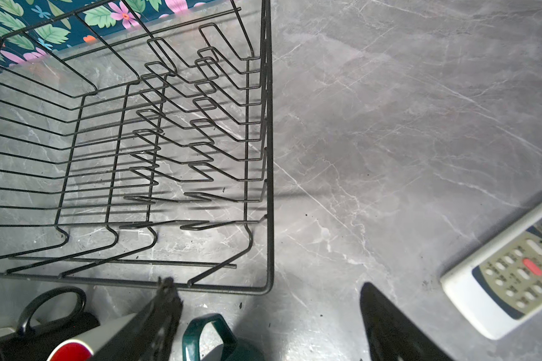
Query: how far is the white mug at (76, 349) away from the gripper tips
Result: 28.9 centimetres
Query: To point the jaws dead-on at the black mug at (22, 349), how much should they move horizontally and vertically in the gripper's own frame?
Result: Left 27.5 centimetres and down 18.4 centimetres
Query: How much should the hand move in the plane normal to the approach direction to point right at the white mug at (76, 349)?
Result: Left 21.3 centimetres and down 18.3 centimetres
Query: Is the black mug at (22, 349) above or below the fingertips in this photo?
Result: Below
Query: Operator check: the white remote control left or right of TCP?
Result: Right
